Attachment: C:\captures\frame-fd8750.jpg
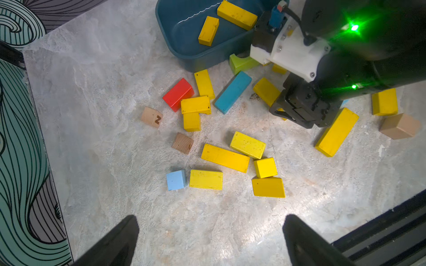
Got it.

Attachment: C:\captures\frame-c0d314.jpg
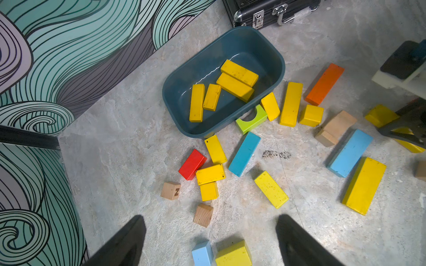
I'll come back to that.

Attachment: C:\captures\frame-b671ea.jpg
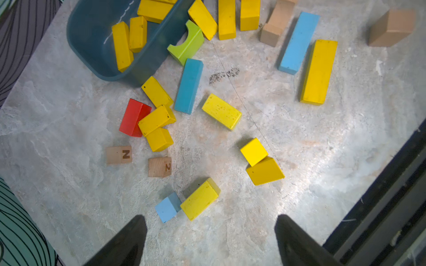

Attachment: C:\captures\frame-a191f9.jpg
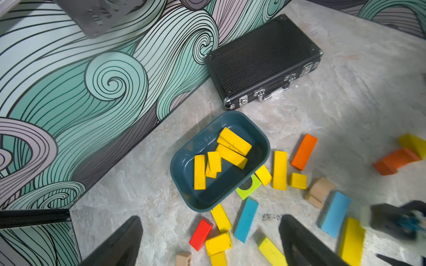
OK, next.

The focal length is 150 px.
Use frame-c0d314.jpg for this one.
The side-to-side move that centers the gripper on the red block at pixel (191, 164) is 4 cm to the left.
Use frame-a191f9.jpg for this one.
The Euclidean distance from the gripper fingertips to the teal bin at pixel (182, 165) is 35 cm.
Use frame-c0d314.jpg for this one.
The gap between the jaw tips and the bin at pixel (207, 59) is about 34 cm.
